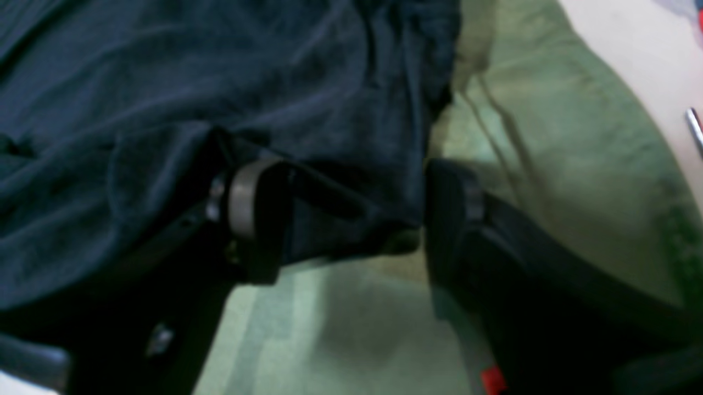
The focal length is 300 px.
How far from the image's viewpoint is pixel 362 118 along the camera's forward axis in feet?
0.373

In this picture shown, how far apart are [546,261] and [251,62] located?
5.59 inches

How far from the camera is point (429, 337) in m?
0.109

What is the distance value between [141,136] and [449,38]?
13.2cm

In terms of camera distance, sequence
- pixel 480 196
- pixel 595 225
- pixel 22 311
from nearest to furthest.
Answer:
pixel 22 311 → pixel 480 196 → pixel 595 225

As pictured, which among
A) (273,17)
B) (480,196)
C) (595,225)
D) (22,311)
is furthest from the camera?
(273,17)

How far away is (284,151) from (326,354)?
0.079 m

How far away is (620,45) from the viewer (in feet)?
0.417

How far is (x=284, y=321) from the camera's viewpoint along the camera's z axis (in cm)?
11.9

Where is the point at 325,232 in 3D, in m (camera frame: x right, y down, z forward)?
(-0.010, 0.013, 0.110)

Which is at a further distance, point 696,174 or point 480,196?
point 696,174

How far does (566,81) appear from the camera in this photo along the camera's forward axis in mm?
124

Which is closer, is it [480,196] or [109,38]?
[480,196]

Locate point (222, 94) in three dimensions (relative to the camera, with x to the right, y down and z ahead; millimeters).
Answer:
(-56, -45, 129)

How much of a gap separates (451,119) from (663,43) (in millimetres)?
96

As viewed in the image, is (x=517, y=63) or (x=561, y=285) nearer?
(x=561, y=285)

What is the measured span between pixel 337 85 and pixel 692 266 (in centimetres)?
14.4

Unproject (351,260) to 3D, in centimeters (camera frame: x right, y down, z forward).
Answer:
(0.0, 2.3, 11.2)

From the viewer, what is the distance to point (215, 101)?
0.129 metres

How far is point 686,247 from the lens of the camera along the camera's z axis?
0.100 meters

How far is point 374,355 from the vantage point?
0.364ft

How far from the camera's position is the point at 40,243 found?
122 mm

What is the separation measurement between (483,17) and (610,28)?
0.054m
